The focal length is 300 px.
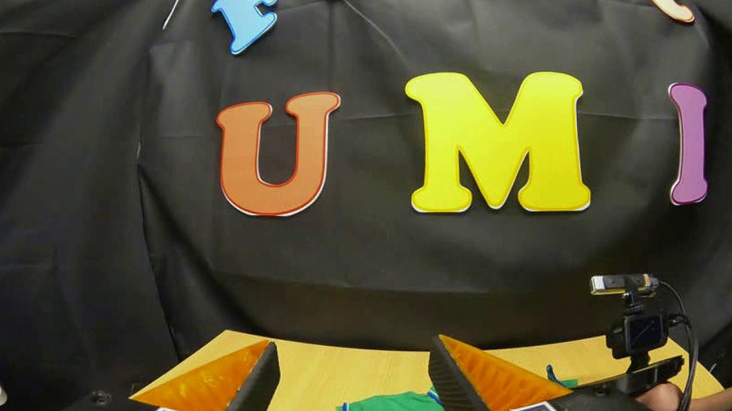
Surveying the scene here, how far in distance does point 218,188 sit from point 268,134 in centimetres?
18.3

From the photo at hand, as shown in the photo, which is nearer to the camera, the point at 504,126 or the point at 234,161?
the point at 504,126

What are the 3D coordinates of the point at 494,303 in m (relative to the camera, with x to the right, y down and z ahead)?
(0.225, 0.195, 0.444)

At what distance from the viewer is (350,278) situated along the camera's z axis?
20.24 inches

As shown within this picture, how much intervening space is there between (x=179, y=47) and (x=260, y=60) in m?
0.296

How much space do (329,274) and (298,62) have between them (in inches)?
19.61

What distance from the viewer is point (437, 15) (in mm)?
439

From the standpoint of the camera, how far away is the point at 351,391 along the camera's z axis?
37.0 cm

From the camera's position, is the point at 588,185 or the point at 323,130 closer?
the point at 588,185

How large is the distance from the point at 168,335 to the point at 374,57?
933mm

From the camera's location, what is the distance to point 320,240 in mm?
528

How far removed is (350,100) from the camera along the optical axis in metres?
0.512

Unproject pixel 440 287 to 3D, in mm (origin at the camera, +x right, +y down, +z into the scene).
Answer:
(128, 160, 468)

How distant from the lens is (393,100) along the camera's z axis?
483 mm

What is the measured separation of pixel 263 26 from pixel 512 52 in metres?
0.550

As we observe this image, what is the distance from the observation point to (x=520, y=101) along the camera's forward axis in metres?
0.399

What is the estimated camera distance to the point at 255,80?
1.809 ft

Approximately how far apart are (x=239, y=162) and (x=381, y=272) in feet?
1.291

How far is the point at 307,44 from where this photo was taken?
52.0 cm

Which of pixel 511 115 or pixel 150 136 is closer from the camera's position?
pixel 511 115

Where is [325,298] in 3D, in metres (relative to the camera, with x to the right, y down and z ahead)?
(-0.080, 0.207, 0.531)
